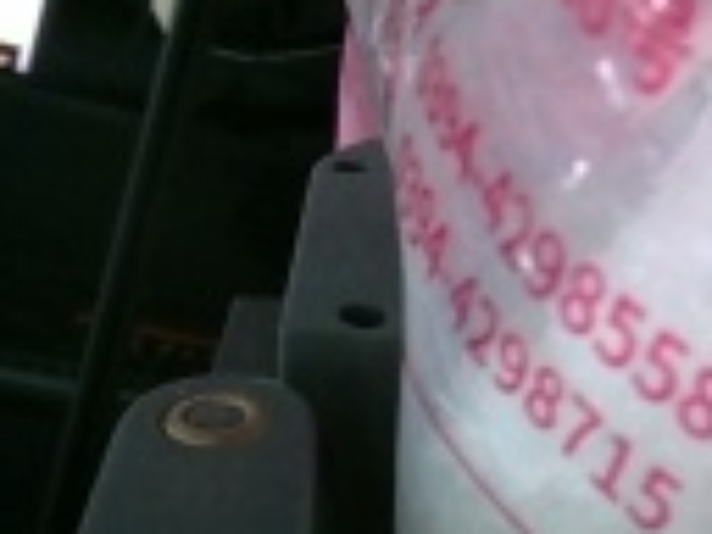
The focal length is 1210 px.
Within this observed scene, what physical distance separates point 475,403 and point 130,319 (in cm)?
111.3

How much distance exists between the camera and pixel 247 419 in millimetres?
80

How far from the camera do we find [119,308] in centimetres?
115.9

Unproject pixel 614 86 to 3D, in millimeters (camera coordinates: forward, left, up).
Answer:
(67, -15, 10)

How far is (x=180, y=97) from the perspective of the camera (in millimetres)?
1129

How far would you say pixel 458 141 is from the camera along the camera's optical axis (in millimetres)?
78

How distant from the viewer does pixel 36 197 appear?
1900mm

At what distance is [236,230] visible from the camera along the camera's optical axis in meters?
1.800

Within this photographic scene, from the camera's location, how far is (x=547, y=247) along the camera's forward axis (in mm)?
69

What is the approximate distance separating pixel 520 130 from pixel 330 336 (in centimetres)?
2.7

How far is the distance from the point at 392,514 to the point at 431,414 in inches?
0.57

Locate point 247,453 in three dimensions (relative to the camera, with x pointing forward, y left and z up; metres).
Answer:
(0.076, 0.007, -0.012)

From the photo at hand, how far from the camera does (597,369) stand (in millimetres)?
66

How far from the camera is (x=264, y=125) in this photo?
207.7cm

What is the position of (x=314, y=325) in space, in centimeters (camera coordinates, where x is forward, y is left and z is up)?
(9.4, 0.3, -0.4)

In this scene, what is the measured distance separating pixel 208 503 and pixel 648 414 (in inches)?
1.02
